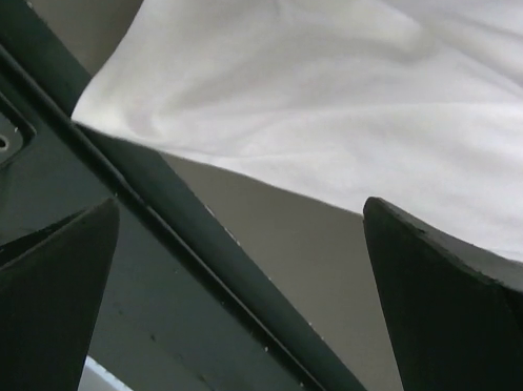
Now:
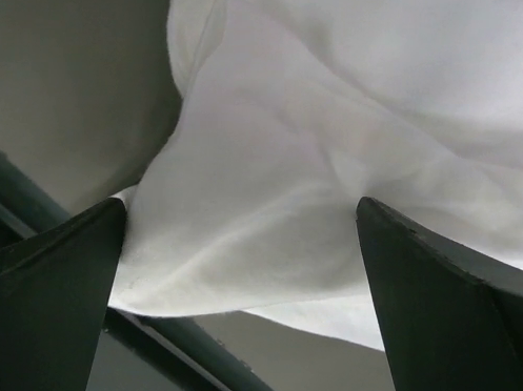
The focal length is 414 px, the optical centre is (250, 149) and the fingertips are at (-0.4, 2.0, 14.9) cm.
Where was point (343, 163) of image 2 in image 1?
[292, 11]
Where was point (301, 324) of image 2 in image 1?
[274, 179]
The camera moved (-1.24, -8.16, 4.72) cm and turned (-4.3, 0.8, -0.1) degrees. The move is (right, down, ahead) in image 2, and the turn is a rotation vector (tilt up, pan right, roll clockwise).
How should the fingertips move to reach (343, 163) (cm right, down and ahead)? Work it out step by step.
In image 1: (292, 11)
Lens distortion: small
Corrected for the turn = (292, 11) rotated by (4.3, -0.8, 0.1) degrees = (288, -24)
Disparity in y = -24 - 163 = -187 px
Pixels from centre = -24 - 149 = -173 px
Depth = (focal length * move down - pixels from centre * move ahead) / disparity = (414 * (-8.16) - (-173) * 4.72) / (-187) = (-3378.24 - (-816.56)) / (-187) = -2561.68 / (-187) = 13.7 cm
Right of the camera = (x - centre x) * depth / focal length = (343 - 250) * 13.7 / 414 = 3.1 cm
Down from the camera = (y - centre y) * depth / focal length = (163 - 149) * 13.7 / 414 = 0.5 cm
Offset = (right, down, depth) - fingertips = (3.1, 0.5, 13.7) - (-0.4, 2.0, 14.9) = (3.5, -1.5, -1.2) cm
Would the fingertips close on that exact spot? no
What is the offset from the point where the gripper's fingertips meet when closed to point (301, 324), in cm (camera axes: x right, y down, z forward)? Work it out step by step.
In image 1: (274, 179)
Lens distortion: small
Corrected for the turn = (274, 179) rotated by (4.3, -0.8, 0.1) degrees = (268, 148)
Disparity in y = 148 - 324 = -176 px
Pixels from centre = 148 - 149 = -1 px
Depth = (focal length * move down - pixels from centre * move ahead) / disparity = (414 * (-8.16) - (-1) * 4.72) / (-176) = (-3378.24 - (-4.72)) / (-176) = -3373.52 / (-176) = 19.2 cm
Right of the camera = (x - centre x) * depth / focal length = (301 - 250) * 19.2 / 414 = 2.4 cm
Down from the camera = (y - centre y) * depth / focal length = (324 - 149) * 19.2 / 414 = 8.1 cm
Offset = (right, down, depth) - fingertips = (2.4, 8.1, 19.2) - (-0.4, 2.0, 14.9) = (2.8, 6.1, 4.3) cm
Would the fingertips close on that exact spot? no
